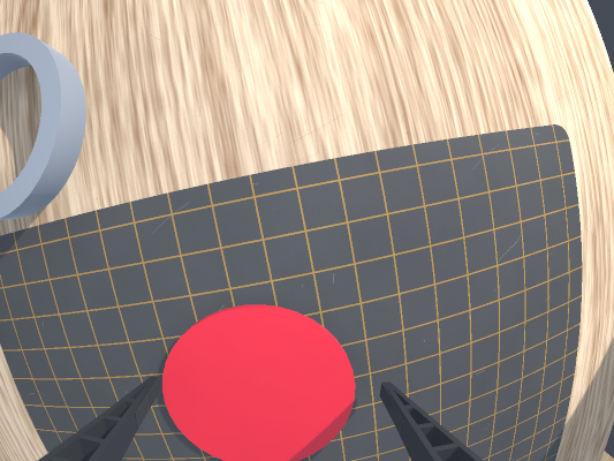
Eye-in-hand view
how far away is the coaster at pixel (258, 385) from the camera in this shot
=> About 6.3 inches.
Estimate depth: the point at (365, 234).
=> Looks like 6.3 inches.
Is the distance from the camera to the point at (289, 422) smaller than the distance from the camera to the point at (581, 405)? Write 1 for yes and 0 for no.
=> 1
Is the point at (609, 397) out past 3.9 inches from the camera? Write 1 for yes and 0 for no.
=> 1
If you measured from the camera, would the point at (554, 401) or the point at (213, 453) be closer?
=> The point at (213, 453) is nearer.
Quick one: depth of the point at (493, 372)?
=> About 6.9 inches from the camera.
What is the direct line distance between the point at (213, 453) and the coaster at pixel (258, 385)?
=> My estimate is 2.1 inches.
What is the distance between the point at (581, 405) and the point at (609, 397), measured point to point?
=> Approximately 1.7 inches.
